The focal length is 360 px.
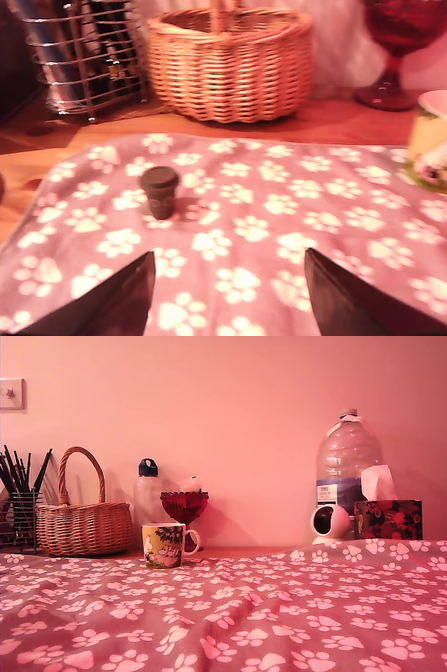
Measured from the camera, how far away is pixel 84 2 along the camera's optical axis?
0.446 meters

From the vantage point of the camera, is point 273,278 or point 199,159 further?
point 199,159

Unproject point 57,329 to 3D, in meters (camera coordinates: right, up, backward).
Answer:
(-0.036, -0.035, -0.077)

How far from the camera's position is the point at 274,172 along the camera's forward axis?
39.1 cm

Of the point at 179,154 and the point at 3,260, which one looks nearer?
the point at 3,260

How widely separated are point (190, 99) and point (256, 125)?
0.095m

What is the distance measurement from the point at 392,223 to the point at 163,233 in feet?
0.663

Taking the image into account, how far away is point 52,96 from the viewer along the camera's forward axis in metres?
0.470

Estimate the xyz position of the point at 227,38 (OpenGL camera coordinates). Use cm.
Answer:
(0.4, 14.2, -40.6)

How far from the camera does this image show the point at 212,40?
40.8 centimetres

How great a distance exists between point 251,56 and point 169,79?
0.113 metres

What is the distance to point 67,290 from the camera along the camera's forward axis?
0.845 ft

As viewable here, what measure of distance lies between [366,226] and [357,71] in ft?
1.180

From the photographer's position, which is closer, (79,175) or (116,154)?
(79,175)

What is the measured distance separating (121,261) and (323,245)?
16.4cm

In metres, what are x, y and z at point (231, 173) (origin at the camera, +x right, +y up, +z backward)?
(0.009, -0.006, -0.389)

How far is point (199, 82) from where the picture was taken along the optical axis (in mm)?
445

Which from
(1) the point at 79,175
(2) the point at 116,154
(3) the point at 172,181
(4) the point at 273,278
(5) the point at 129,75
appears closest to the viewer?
(4) the point at 273,278

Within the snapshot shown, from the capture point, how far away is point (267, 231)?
0.316m

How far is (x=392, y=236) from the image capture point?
0.313 metres

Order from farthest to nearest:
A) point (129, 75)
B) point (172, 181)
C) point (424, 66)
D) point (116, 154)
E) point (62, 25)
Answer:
1. point (424, 66)
2. point (129, 75)
3. point (62, 25)
4. point (116, 154)
5. point (172, 181)

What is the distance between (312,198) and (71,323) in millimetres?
301

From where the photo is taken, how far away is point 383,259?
11.46 inches
